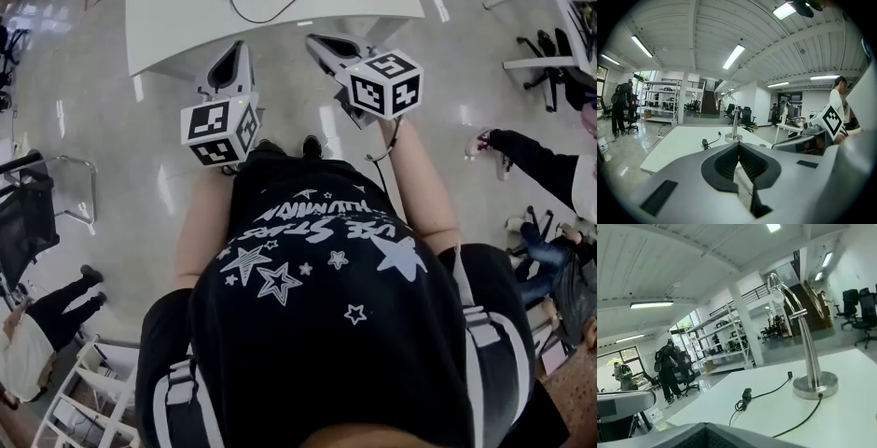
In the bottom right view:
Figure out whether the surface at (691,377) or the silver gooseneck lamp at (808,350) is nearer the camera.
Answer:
The silver gooseneck lamp at (808,350)
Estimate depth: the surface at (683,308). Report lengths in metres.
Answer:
4.50 m
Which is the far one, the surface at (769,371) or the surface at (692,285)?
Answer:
The surface at (692,285)
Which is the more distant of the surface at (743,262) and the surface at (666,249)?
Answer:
The surface at (743,262)
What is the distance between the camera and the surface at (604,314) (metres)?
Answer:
2.11 m
